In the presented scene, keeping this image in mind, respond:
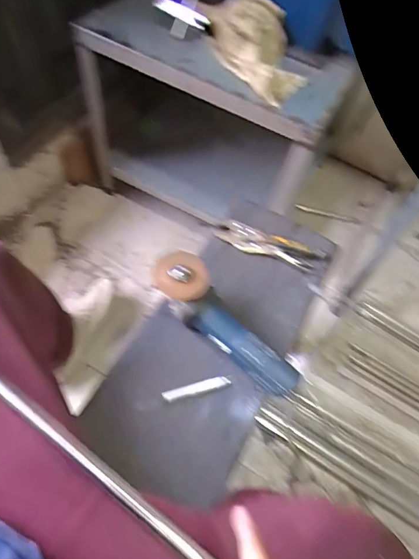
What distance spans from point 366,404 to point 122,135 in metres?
1.020

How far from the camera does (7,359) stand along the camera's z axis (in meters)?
0.597

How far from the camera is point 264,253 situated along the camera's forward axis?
2.438 ft

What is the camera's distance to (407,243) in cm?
124.0

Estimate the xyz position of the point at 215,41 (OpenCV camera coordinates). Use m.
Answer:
(0.012, -0.503, 0.797)

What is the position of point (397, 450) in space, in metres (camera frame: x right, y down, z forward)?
(0.471, 0.429, 0.944)

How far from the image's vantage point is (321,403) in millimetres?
1018

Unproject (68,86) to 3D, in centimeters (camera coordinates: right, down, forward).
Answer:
(-36.7, -50.1, 98.3)

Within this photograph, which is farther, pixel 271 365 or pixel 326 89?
pixel 326 89

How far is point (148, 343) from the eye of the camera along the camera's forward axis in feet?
2.072

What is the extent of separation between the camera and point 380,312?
116.5 centimetres

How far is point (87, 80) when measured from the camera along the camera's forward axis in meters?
0.954

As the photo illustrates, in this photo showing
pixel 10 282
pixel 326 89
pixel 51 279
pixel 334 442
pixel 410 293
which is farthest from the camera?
pixel 410 293

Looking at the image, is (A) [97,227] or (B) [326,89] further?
(A) [97,227]

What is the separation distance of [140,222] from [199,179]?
0.245 metres

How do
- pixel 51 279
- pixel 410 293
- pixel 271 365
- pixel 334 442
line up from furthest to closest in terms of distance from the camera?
pixel 410 293 → pixel 51 279 → pixel 334 442 → pixel 271 365

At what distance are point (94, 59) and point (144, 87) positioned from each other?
0.468ft

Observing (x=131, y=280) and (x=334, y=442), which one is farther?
(x=131, y=280)

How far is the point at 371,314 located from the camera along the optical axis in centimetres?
116.5

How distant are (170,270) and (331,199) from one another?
896mm

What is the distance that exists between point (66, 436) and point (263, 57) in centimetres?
77.6

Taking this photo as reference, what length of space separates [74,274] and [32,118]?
17.11 inches

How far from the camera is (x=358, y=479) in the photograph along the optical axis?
950 mm
